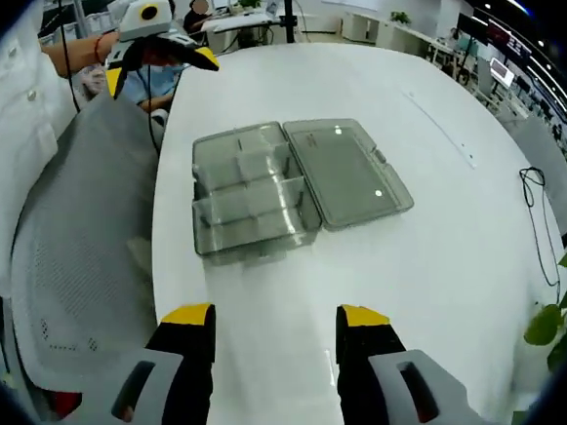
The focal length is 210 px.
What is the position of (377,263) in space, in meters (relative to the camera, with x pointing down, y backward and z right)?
(0.055, -0.203, 0.102)

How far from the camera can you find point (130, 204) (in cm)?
23.6

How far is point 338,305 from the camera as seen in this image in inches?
7.22

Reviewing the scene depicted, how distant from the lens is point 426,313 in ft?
0.555

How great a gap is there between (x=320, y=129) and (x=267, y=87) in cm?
21.9

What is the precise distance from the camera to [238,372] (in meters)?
0.150

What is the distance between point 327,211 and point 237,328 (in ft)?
0.477

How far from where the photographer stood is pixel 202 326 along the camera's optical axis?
7.5 centimetres

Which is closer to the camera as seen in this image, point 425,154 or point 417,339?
point 417,339

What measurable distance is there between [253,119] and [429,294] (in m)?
0.370

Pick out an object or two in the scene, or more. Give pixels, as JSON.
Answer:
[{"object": "grey mesh chair", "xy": [80, 239]}]

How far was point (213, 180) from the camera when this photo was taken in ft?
0.776

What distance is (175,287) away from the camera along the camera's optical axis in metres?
0.193

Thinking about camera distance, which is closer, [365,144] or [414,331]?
[414,331]

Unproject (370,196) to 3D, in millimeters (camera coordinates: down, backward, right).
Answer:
(-18, -218, 98)

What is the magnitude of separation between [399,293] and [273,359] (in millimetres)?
145

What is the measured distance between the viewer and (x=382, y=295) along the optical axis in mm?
185
